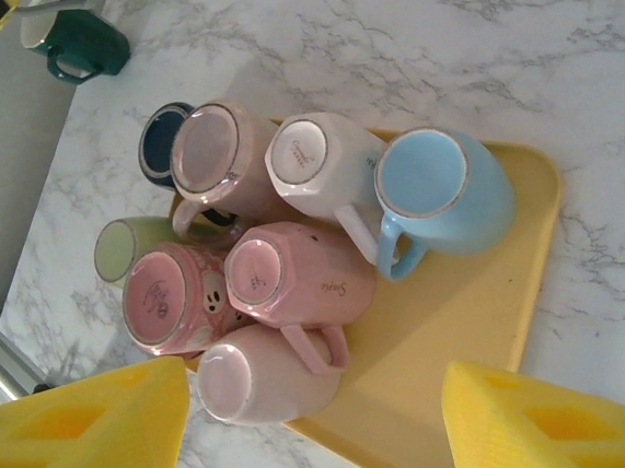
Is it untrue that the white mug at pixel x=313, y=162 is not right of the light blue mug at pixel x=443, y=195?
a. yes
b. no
b
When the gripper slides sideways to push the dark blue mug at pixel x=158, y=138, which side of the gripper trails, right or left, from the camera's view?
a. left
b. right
b
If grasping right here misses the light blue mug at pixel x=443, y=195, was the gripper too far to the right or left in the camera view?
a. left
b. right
a
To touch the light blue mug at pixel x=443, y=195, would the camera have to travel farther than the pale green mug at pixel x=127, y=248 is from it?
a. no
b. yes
a
